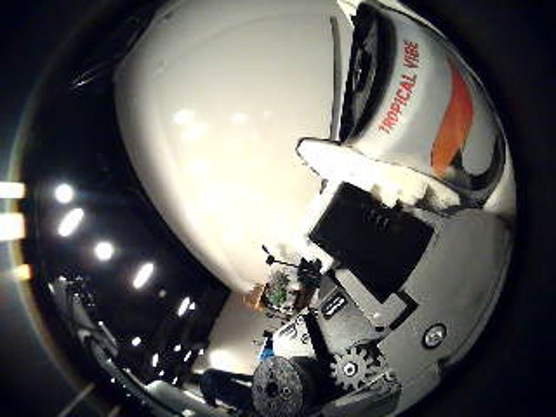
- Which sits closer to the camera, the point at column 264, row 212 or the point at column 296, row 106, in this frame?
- The point at column 296, row 106.
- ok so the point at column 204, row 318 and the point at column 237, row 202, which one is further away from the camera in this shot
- The point at column 204, row 318.
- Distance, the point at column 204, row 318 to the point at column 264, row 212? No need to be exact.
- 19 ft.
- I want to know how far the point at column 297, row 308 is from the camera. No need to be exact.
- 4 ft.
